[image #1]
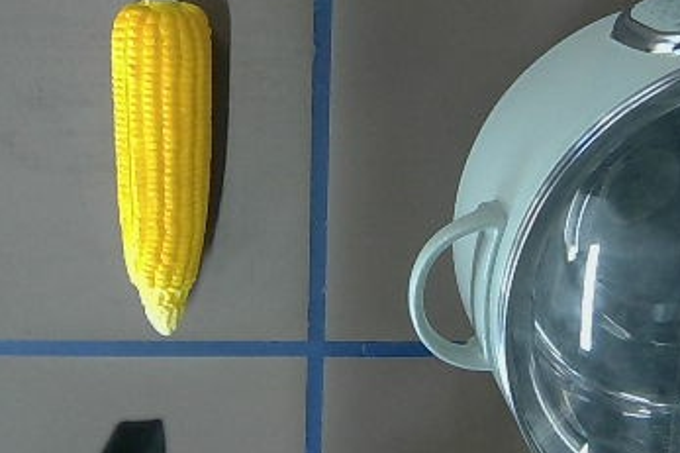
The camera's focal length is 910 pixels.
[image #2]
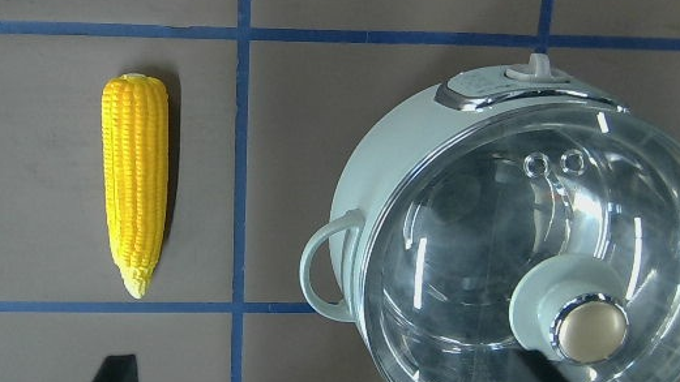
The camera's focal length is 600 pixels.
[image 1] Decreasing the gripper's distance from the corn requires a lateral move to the left.
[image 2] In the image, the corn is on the left.
